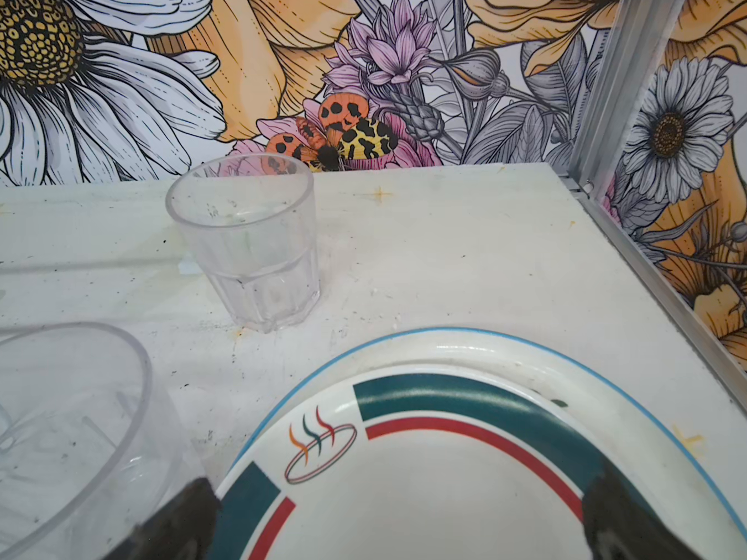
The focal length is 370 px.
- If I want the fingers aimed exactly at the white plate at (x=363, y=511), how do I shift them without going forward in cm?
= left 1.3 and down 5.9
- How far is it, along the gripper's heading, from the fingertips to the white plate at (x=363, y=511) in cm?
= 3.7
